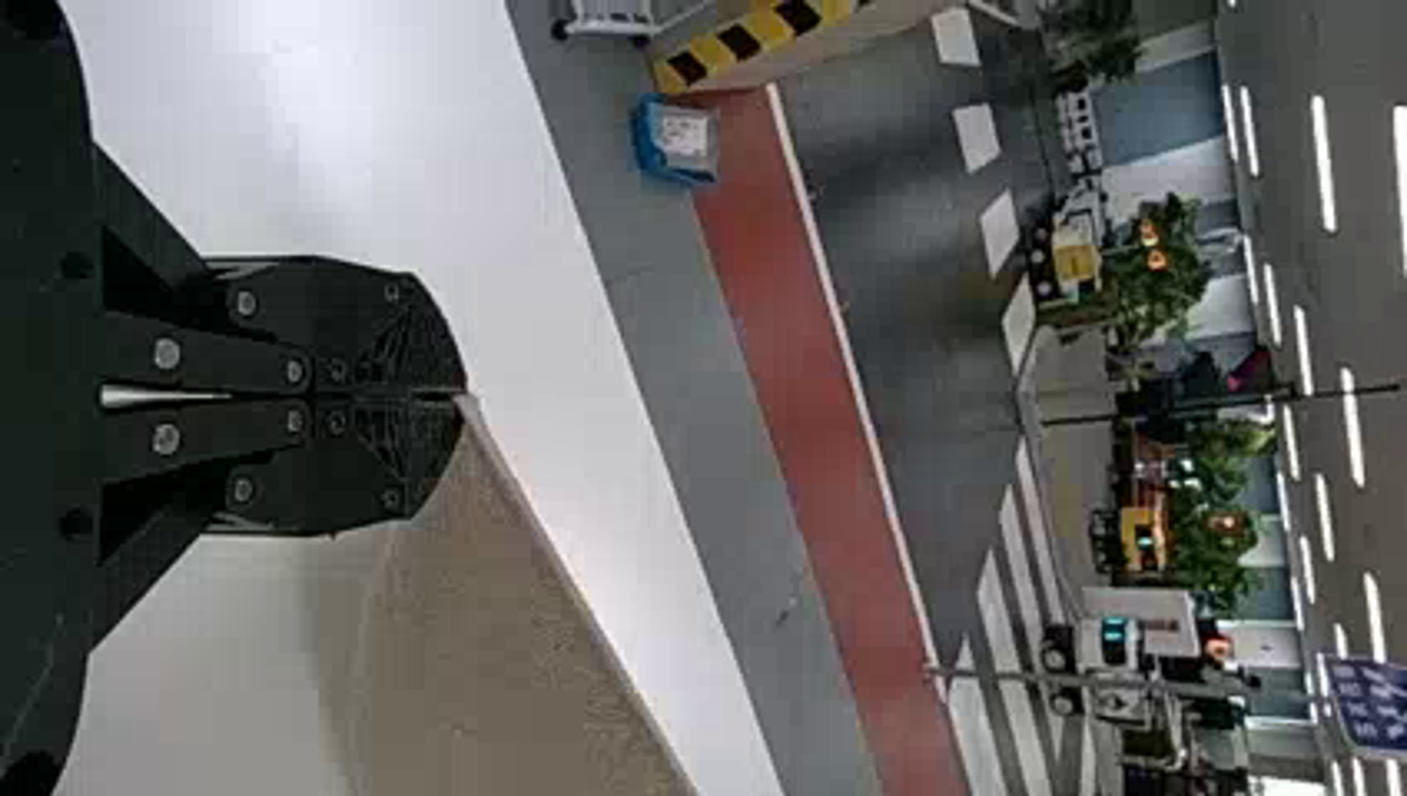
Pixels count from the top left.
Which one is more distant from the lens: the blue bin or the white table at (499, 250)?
blue bin
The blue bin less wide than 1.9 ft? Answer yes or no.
Yes.
